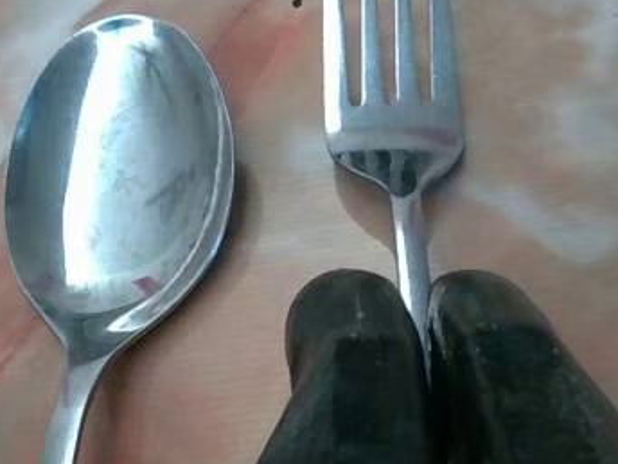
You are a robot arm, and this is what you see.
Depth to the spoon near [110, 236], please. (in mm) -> Somewhere near 122mm.
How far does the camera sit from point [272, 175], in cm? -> Close to 12.7cm.
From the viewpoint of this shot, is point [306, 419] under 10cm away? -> yes
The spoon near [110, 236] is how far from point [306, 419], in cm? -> Around 6.7cm, point to point.
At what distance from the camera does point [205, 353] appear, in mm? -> Close to 106mm.
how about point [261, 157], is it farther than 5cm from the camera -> yes
